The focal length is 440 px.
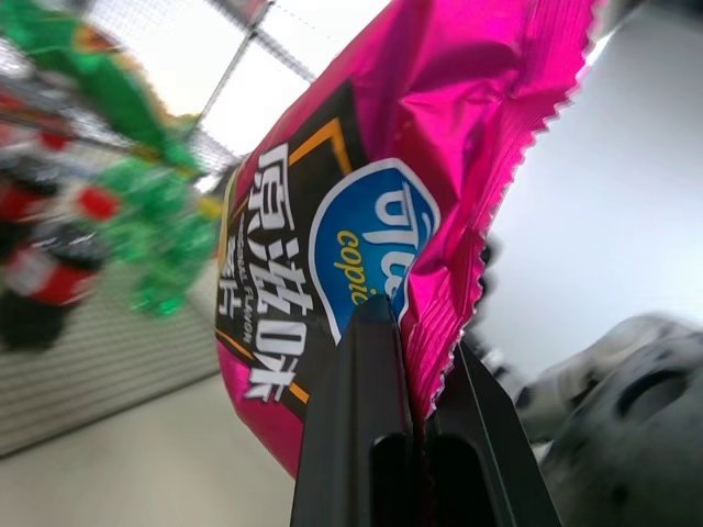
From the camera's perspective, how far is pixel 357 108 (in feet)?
0.308

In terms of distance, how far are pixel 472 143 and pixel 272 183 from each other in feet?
0.230

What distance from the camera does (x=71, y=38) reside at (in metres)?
0.237

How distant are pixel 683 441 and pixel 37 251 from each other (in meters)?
0.435

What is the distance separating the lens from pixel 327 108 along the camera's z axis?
0.335 feet

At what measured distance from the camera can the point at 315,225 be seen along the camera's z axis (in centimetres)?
11.3

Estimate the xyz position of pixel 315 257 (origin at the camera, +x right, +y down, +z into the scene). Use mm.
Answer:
(-9, -3, 116)

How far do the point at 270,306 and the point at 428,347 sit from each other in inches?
3.14

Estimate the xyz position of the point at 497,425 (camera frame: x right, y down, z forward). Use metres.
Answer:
(0.021, 0.023, 0.062)

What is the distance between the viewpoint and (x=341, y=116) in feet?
0.323

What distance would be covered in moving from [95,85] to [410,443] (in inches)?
10.94

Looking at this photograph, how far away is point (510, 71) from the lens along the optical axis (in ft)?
0.218

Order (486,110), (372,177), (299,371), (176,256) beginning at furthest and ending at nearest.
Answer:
1. (176,256)
2. (299,371)
3. (372,177)
4. (486,110)

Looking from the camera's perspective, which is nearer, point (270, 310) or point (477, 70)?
point (477, 70)

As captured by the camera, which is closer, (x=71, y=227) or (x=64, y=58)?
(x=64, y=58)

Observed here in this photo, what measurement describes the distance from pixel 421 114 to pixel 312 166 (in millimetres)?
39

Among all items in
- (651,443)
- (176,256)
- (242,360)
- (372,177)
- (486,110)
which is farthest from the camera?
(176,256)

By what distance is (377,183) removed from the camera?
0.309 feet

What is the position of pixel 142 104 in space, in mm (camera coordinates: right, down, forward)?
(-134, -106, 272)

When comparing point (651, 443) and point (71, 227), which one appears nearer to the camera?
point (651, 443)

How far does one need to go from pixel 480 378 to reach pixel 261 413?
0.090 metres

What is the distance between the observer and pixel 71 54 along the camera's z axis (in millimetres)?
232

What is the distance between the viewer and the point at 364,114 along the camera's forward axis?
9.3 centimetres
